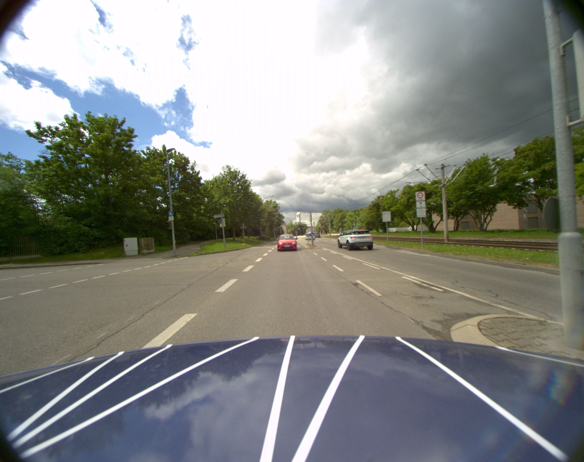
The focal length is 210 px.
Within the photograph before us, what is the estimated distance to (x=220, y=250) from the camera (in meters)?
18.9

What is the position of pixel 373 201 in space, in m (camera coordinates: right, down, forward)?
(17.71, -6.91, 44.95)

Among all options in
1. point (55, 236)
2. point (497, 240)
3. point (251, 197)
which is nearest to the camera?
point (55, 236)

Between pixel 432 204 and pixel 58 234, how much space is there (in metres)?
39.0

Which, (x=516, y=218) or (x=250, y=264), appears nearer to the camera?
(x=250, y=264)

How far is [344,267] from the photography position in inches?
368

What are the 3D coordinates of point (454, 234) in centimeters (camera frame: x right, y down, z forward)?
(1936, 21, 2458)

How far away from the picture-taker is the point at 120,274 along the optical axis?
9.83 meters

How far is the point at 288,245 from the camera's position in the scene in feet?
56.9

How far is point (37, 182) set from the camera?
686 inches

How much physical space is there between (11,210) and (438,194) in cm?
4263

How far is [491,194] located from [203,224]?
36755 mm

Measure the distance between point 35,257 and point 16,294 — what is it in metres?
13.5

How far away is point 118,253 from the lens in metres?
16.9

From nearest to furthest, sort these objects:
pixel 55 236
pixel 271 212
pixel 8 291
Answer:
1. pixel 8 291
2. pixel 55 236
3. pixel 271 212

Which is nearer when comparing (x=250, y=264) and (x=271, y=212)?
(x=250, y=264)

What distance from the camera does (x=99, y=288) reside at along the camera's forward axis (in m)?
7.12

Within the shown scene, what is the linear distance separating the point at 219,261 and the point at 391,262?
1014cm

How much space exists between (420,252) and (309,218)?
1054 centimetres

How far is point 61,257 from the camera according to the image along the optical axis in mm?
15306

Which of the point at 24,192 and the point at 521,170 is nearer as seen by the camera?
the point at 24,192

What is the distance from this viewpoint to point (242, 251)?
20.4 metres

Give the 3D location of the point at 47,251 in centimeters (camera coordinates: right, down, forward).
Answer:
(-1859, 134, 1549)
